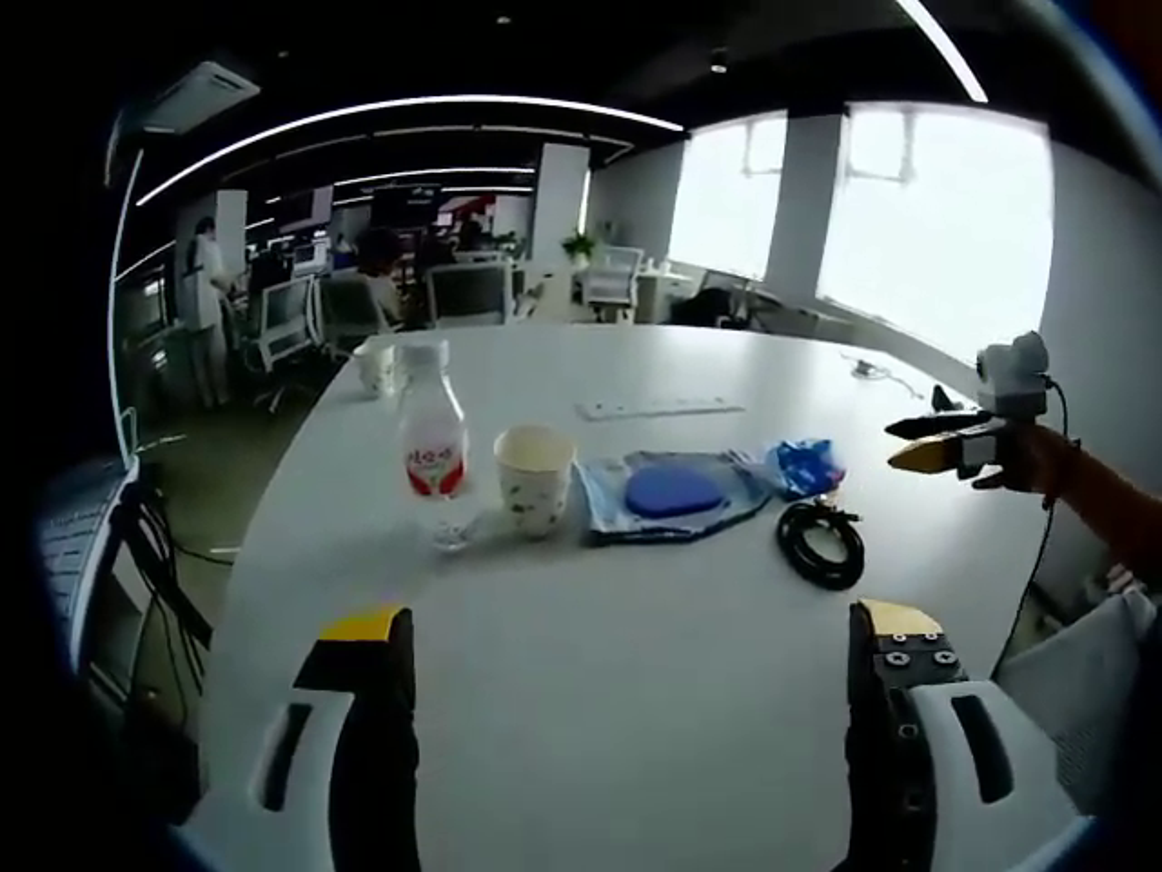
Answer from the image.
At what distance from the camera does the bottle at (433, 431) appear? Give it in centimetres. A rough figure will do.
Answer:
It's 24 centimetres away.
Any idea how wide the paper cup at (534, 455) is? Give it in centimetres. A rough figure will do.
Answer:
I'd estimate 6 centimetres.
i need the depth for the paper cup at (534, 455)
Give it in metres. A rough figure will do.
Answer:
Somewhere near 0.34 metres.
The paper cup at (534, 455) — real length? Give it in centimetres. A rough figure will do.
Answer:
About 10 centimetres.
